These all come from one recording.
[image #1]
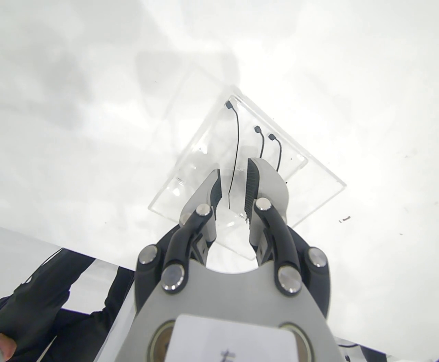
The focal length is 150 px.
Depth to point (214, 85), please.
Approx. 4.2 in
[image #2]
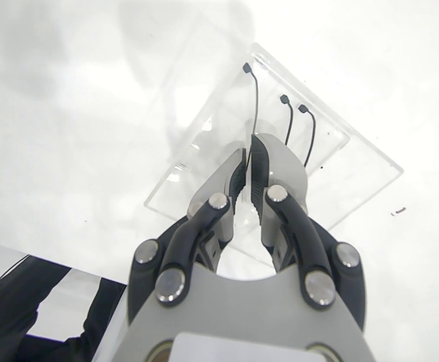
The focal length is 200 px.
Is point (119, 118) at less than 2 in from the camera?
No
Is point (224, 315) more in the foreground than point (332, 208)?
Yes
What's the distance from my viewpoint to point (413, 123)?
Approx. 4.1 in
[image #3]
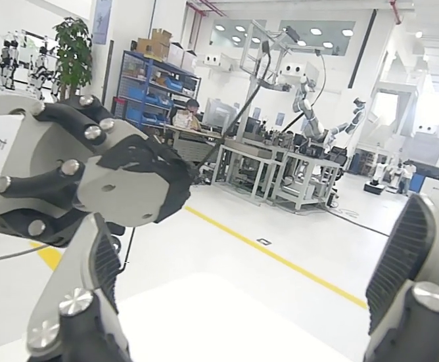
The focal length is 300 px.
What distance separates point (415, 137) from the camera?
Approx. 217.2 in
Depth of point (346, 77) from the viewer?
Approx. 225.0 in
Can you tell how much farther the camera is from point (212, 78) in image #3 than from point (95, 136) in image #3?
Approx. 237.0 in
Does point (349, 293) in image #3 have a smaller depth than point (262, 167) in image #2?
No
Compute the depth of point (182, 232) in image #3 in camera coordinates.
Approx. 102.5 in
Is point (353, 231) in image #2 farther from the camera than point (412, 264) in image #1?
No
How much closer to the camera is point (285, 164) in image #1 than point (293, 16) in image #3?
248.9 in
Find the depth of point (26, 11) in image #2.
Approx. 3.8 in
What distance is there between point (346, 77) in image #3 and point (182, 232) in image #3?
Approx. 194.2 in
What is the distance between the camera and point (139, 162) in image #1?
Approx. 5.1 in
